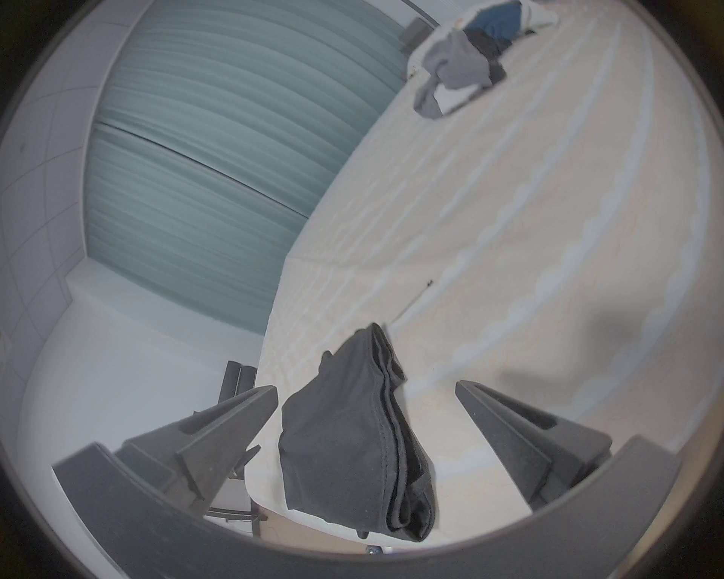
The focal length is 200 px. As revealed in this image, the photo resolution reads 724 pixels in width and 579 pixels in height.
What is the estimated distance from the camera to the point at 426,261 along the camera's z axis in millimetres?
222

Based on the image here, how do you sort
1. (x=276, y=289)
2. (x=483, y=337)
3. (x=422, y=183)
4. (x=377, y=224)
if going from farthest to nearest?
(x=276, y=289), (x=377, y=224), (x=422, y=183), (x=483, y=337)

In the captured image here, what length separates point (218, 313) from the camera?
1.98 metres

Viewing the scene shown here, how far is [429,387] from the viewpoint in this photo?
15.7cm

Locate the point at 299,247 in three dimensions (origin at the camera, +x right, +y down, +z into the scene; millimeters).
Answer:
(-344, -238, 1051)

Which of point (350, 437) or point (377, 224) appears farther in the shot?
point (377, 224)

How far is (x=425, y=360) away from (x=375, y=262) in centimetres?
18.2

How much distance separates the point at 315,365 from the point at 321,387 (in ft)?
0.30

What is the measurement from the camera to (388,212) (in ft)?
1.13

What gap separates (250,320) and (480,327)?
8.151 ft

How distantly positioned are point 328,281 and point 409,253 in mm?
245

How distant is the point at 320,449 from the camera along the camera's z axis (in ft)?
0.68

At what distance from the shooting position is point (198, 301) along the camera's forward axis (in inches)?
72.04

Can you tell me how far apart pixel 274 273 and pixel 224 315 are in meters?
0.92

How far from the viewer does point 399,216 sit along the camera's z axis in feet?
1.01

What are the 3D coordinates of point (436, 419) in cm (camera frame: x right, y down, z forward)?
(6.2, 10.7, 13.8)

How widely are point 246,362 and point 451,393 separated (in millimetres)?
2422

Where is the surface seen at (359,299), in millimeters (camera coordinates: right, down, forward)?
(-3, 14, 312)

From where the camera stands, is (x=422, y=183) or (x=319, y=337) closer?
(x=422, y=183)

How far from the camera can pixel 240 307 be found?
1997 mm

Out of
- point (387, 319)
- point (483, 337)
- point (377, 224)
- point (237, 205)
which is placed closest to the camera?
point (483, 337)

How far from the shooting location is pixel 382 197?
15.45 inches

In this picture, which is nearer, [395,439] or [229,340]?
[395,439]
